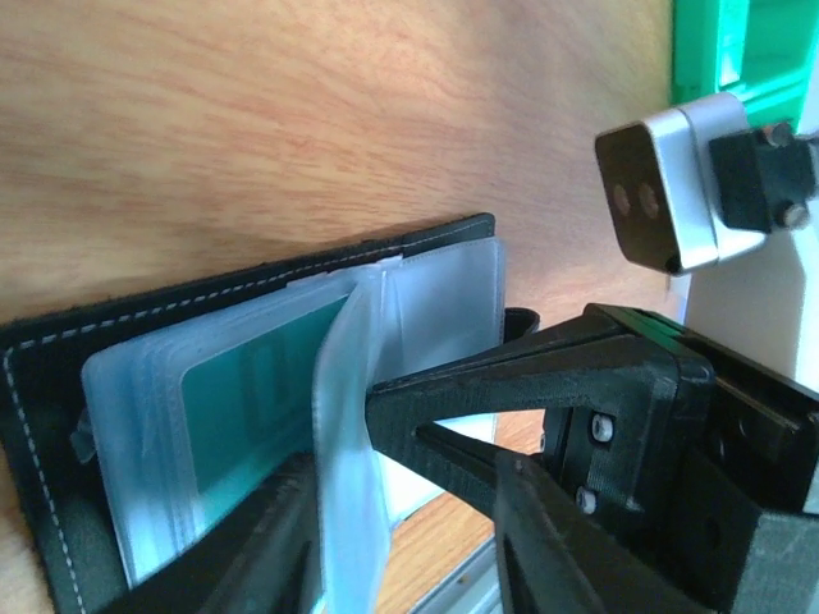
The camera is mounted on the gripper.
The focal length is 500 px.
Do the gripper's fingertips sit more than 30 millimeters away from the card holder at x=46, y=351, measured in a straight line?
Answer:
yep
Estimate from the photo: is the teal card at x=248, y=397 within 18 millimeters of the gripper's fingertips in a straight line?
Answer:
nope
